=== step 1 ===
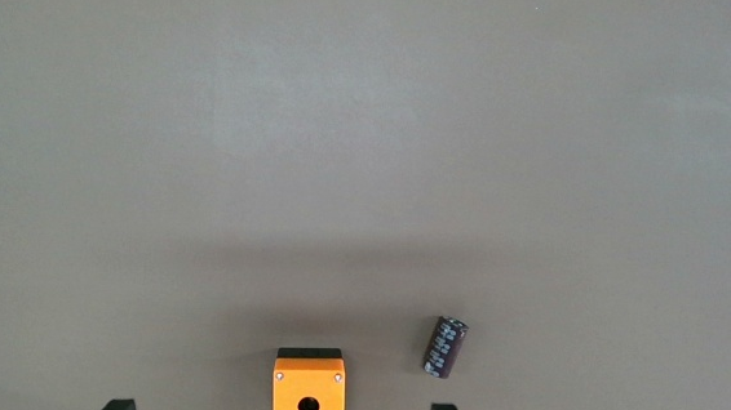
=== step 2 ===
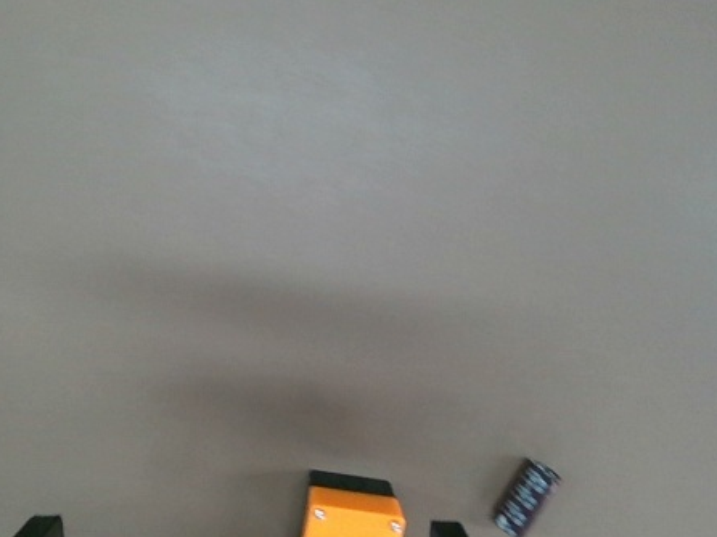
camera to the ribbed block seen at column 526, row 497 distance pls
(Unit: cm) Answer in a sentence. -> The distance between the lens and the ribbed block seen at column 526, row 497 is 51.1 centimetres.
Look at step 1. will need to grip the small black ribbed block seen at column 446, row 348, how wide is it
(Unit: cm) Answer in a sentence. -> The estimated width of the small black ribbed block seen at column 446, row 348 is 3.2 centimetres.
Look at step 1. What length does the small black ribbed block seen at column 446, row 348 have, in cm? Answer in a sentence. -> Physically, the small black ribbed block seen at column 446, row 348 is about 6.7 centimetres in length.
